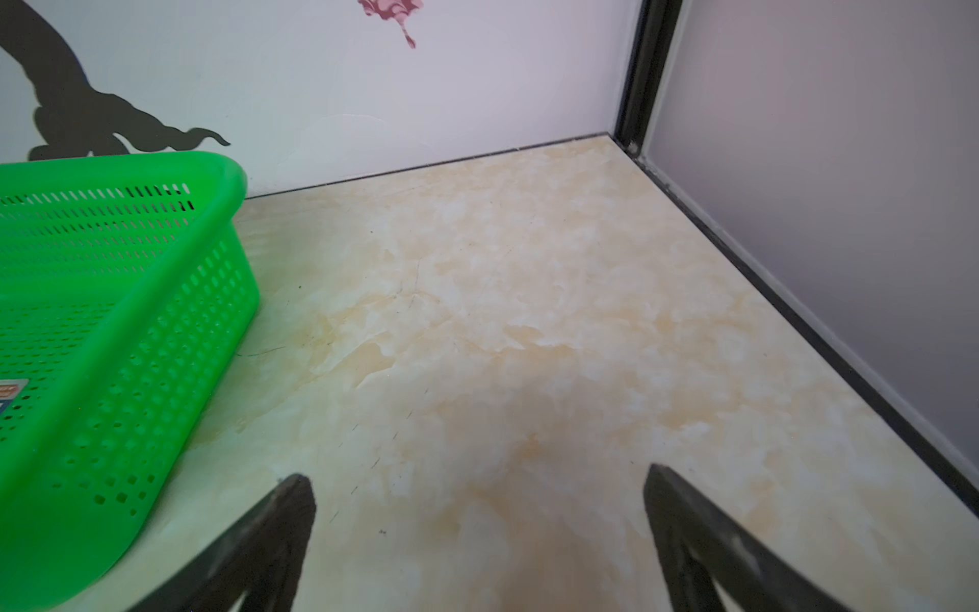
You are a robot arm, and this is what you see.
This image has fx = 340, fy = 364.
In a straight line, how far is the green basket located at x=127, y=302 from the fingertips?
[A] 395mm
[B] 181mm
B
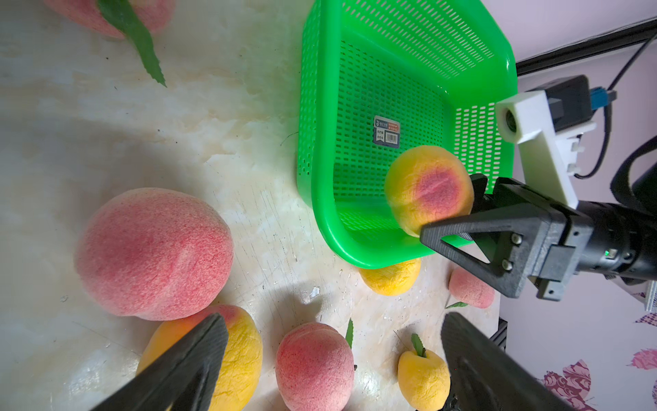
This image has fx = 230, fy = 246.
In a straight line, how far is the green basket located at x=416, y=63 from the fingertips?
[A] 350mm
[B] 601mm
A
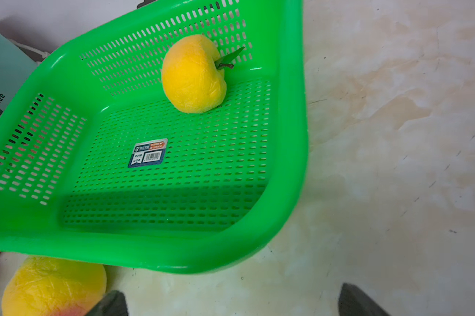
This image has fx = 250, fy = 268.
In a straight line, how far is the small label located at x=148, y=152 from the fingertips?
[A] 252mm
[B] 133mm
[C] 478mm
A
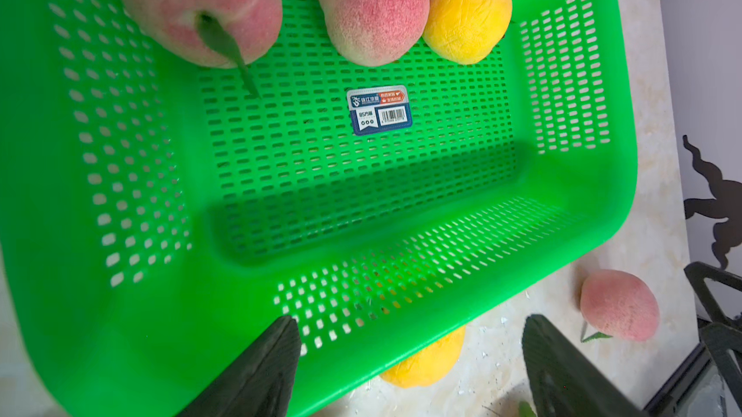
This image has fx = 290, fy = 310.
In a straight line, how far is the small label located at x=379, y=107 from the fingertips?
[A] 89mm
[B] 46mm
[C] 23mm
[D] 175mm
D
